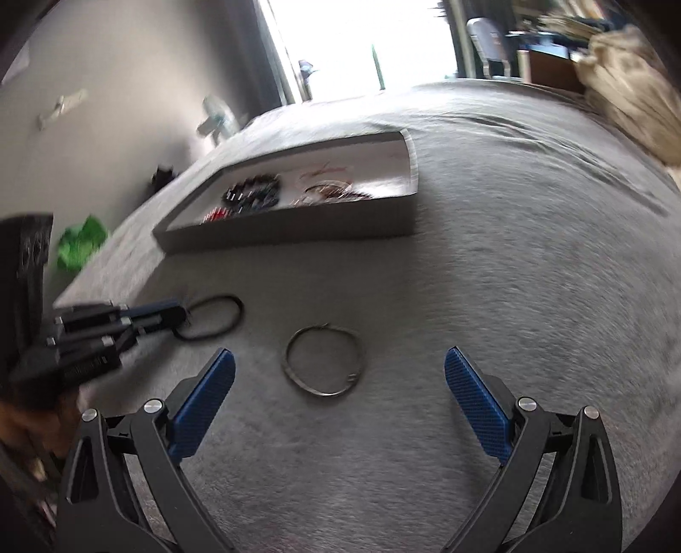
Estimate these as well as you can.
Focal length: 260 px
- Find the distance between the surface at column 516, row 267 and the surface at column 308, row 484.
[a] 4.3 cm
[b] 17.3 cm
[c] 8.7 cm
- [b] 17.3 cm
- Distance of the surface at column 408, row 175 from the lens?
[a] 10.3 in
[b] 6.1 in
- [a] 10.3 in
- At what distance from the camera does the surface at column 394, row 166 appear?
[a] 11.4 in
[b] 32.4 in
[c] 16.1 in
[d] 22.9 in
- [a] 11.4 in
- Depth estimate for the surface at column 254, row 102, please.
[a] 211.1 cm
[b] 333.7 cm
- [a] 211.1 cm
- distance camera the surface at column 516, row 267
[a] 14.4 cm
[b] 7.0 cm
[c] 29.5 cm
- [a] 14.4 cm
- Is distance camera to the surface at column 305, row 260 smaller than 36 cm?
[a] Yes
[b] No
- [a] Yes
